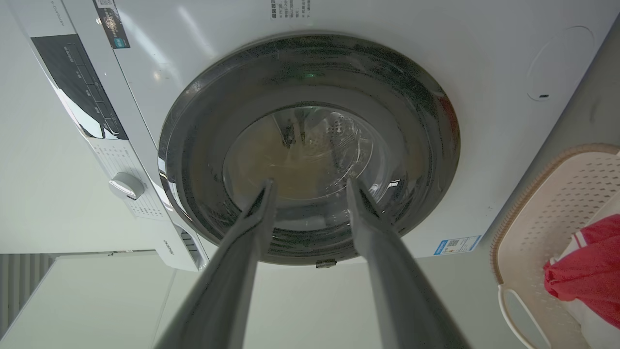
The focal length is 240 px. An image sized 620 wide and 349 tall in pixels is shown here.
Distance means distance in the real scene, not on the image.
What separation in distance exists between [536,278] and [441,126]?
357 mm

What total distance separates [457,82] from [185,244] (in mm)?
629

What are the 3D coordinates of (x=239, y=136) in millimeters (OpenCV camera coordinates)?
(-108, -54, 377)

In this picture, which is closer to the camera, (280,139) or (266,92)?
(266,92)

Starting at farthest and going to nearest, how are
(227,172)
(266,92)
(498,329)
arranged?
1. (498,329)
2. (227,172)
3. (266,92)

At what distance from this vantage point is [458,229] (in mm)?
622

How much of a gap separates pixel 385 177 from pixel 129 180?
0.488 metres

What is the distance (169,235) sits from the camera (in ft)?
1.756

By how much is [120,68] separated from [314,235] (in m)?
0.469

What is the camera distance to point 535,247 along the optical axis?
0.440 metres

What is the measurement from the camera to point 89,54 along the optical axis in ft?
1.057

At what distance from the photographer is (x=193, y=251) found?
1.882 feet

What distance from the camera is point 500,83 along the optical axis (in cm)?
38.2

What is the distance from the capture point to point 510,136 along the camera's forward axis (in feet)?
1.481

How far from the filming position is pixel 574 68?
378mm

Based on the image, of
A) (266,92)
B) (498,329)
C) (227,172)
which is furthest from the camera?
(498,329)

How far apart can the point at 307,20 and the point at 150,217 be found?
48.2 centimetres

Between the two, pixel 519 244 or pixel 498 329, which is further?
pixel 498 329

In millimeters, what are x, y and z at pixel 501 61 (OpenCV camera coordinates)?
(298, -169, 361)

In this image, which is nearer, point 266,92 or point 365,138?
point 266,92

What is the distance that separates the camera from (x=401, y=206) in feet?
1.619

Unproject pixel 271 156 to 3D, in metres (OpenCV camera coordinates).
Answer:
(-0.073, -0.028, 0.471)

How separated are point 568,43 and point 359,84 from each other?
0.350 metres
